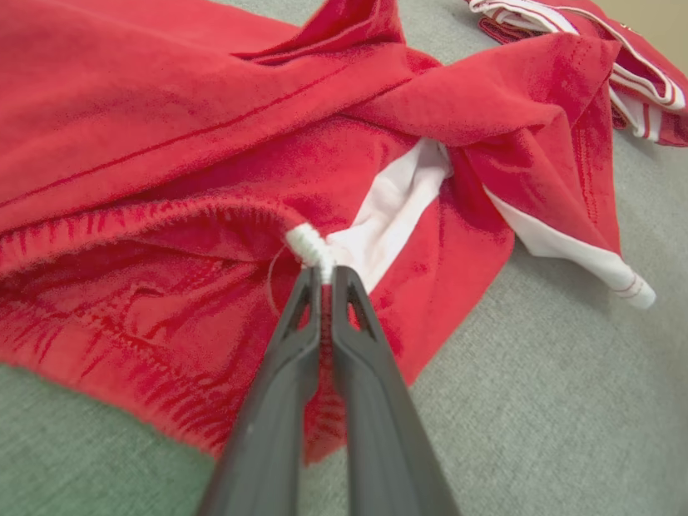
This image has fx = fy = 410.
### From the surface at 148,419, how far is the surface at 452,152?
About 0.133 metres.

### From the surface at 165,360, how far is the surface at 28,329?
About 0.034 metres.

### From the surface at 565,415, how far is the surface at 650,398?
About 0.052 metres.

